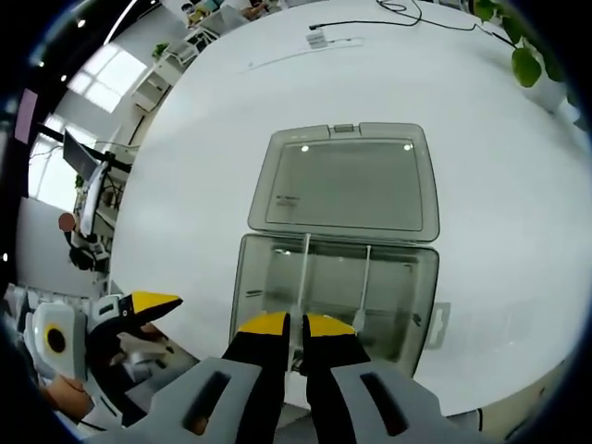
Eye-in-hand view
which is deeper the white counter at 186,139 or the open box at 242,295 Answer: Ranking the white counter at 186,139 and the open box at 242,295 by depth, the farther comes out as the white counter.
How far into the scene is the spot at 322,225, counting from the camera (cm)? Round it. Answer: Looking through the camera, the spot at 322,225 is about 17cm away.
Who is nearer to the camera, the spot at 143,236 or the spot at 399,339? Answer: Depth-wise, of the spot at 143,236 and the spot at 399,339, the nearer is the spot at 399,339.
